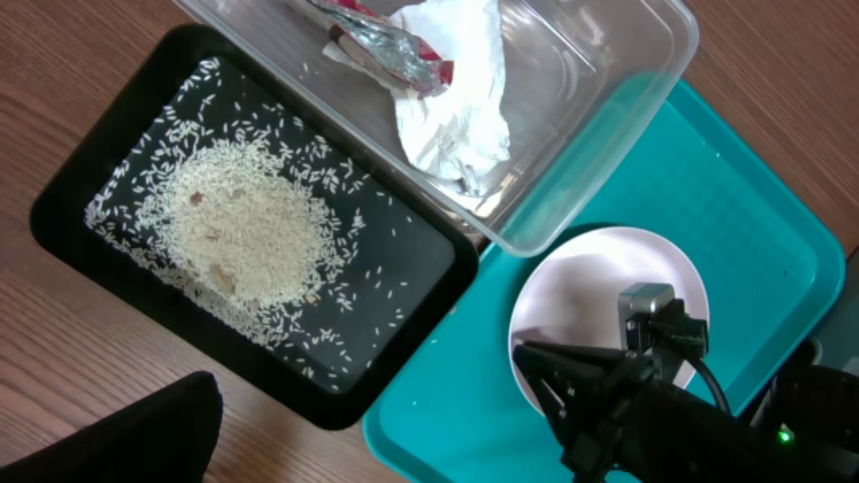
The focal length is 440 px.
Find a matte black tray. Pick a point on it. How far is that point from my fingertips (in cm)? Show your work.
Where the fingertips would meet: at (427, 397), depth ≈ 9.5 cm
Matte black tray: at (424, 255), depth ≈ 36.6 cm
Forward = object depth - fingertip depth = 36.6 - 9.5 = 27.1 cm
Right of the fingertips ≈ -0.5 cm
Down from the fingertips ≈ -2.3 cm
Straight-line distance = sqrt(forward^2 + right^2 + down^2) = sqrt(27.1^2 + (-0.5)^2 + (-2.3)^2) = 27.2 cm
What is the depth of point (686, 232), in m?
0.40
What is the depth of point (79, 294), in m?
0.34
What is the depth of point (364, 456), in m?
0.39
